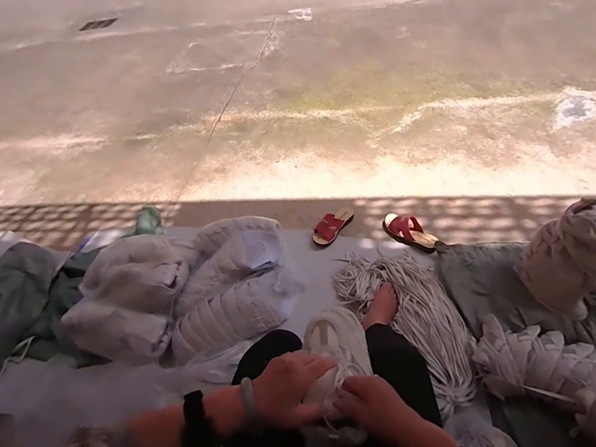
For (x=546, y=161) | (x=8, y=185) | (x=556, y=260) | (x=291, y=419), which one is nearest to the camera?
(x=291, y=419)

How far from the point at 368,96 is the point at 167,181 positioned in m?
1.397

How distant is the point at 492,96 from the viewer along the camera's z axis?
194.7cm

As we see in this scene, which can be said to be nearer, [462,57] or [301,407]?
[301,407]

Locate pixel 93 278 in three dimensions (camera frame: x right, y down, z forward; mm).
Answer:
(-663, 180, 1022)

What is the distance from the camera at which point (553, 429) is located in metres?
0.755

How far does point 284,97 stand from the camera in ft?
7.221

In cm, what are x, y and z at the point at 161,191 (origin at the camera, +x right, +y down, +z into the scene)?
(-69.8, -16.2, 160.5)

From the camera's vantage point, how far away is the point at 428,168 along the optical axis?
153.6 centimetres

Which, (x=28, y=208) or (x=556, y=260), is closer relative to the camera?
(x=556, y=260)

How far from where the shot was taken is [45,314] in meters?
1.149

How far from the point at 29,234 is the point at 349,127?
5.707ft

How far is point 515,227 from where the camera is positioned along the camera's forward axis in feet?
4.061

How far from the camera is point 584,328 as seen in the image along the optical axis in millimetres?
884

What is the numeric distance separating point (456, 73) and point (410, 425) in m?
2.440

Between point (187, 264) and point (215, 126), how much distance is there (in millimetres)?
1245

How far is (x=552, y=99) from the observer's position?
1858 mm

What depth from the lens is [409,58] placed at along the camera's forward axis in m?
2.437

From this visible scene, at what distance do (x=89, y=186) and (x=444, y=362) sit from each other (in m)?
1.864

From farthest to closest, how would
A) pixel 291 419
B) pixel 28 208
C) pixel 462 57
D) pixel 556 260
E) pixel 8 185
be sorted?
pixel 462 57, pixel 8 185, pixel 28 208, pixel 556 260, pixel 291 419

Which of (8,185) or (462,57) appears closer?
(8,185)

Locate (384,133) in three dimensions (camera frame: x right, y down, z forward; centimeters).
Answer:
(48.8, -50.3, 177.0)

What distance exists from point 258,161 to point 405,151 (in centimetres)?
77.8
